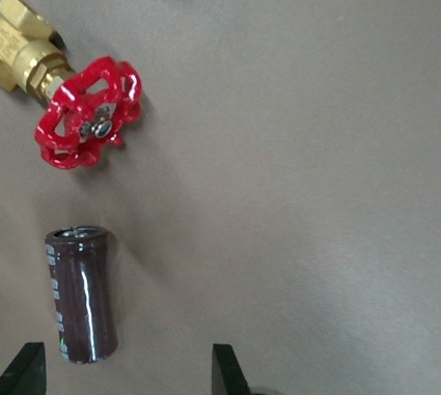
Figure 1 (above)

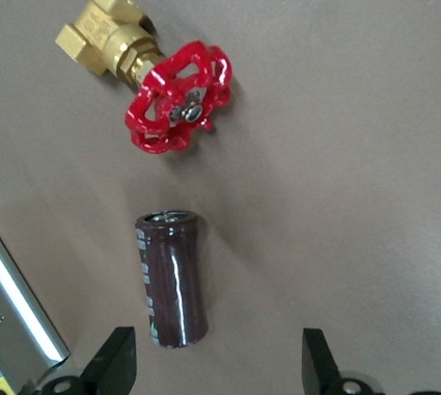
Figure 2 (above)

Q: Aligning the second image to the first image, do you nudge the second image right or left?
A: left
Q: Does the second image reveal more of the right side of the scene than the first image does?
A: no
